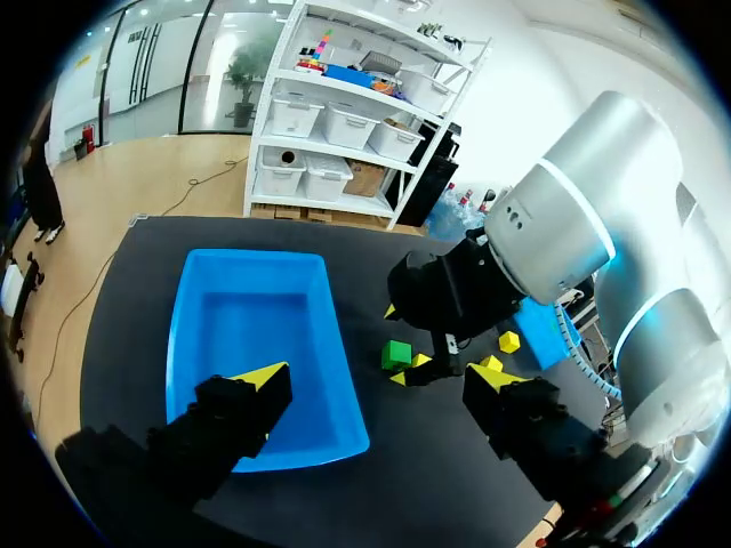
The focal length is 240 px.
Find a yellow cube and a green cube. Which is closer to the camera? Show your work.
Yellow cube: at (508, 339), depth: about 40.5 cm
Green cube: at (396, 353), depth: about 29.3 cm
Compare the depths: 29.3 < 40.5
Closer: green cube
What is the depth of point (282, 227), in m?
0.40
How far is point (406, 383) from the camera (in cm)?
26.5
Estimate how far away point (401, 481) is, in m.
0.20
